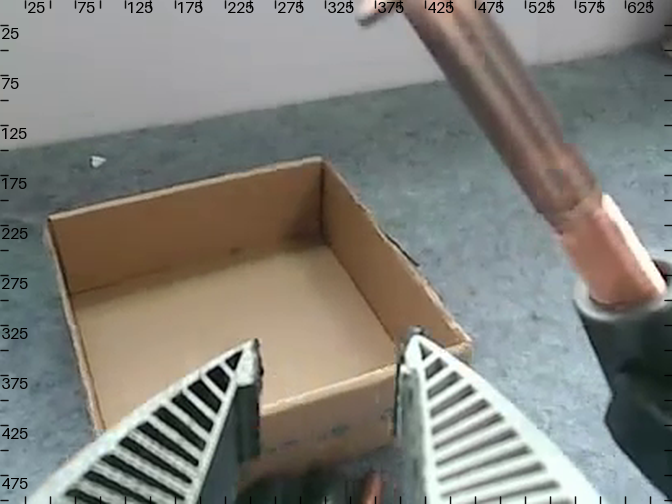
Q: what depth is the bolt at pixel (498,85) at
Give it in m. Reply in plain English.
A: The distance from the camera to the bolt at pixel (498,85) is 0.102 m.
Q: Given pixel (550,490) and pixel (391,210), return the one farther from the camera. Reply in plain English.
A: Between pixel (550,490) and pixel (391,210), the greater distance from the camera belongs to pixel (391,210).
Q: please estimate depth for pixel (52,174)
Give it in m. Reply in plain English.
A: Along the camera's viewing axis, pixel (52,174) is 0.467 m out.
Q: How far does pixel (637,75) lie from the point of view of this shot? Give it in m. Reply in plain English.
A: From the look of it, pixel (637,75) is 0.618 m from the camera.
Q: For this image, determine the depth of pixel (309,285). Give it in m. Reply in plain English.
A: The camera is separated from pixel (309,285) by 0.405 m.
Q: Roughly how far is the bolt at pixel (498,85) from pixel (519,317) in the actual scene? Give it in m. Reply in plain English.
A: As the crow flies, the bolt at pixel (498,85) to pixel (519,317) is 0.315 m.
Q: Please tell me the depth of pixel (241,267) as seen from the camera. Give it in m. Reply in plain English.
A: From the lens, pixel (241,267) is about 0.412 m away.
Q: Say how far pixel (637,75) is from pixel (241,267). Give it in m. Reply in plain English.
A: The 3D distance between pixel (637,75) and pixel (241,267) comes to 0.396 m.
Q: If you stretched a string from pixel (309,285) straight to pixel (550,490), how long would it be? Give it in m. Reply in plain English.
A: From pixel (309,285) to pixel (550,490) it is 0.312 m.
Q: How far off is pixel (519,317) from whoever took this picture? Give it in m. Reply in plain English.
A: The z-distance from the camera to pixel (519,317) is 0.402 m.
